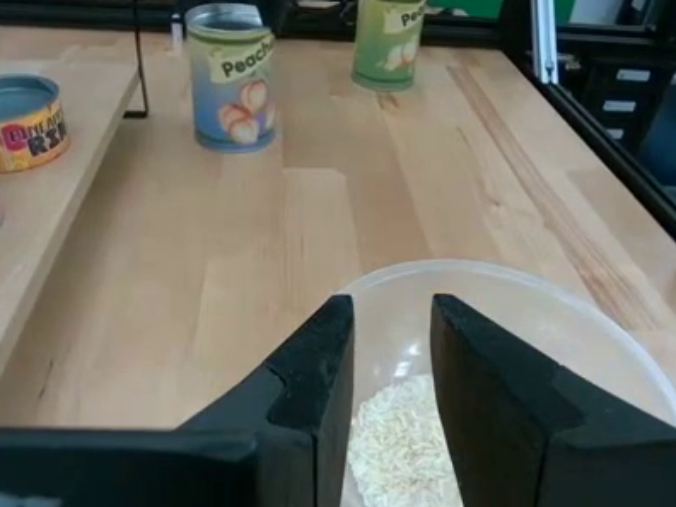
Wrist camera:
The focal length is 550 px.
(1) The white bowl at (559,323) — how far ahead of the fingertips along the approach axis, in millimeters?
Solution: The white bowl at (559,323) is 135 millimeters ahead.
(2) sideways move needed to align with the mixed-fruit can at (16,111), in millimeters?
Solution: Roughly 189 millimeters left.
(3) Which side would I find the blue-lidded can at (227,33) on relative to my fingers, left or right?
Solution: Left.
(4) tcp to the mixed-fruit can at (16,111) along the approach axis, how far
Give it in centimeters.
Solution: About 21 centimeters.
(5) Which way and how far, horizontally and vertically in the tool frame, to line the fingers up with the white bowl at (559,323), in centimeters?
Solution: The in-plane displacement from the gripper axis to the white bowl at (559,323) amounts to 9 centimeters right and 8 centimeters down.
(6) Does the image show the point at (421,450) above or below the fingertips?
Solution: In the image, the point at (421,450) is below the fingertips.
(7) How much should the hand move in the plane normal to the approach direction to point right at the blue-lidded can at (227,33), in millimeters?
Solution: It's 91 millimeters left and 46 millimeters up in the gripper's frame.
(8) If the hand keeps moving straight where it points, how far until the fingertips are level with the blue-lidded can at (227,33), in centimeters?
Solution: 32 centimeters ahead.
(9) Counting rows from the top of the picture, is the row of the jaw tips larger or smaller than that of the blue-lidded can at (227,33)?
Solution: The row number is larger for the jaw tips.
